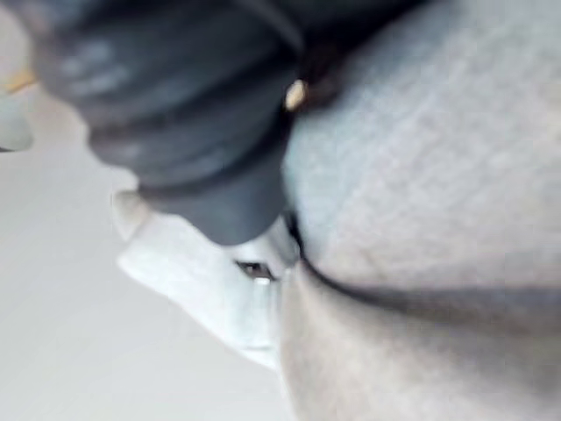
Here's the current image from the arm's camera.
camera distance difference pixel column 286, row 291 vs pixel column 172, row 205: 3.2 cm
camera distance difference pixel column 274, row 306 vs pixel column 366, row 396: 4.0 cm
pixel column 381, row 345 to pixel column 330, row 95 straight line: 6.9 cm
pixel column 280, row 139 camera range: 6.8 cm
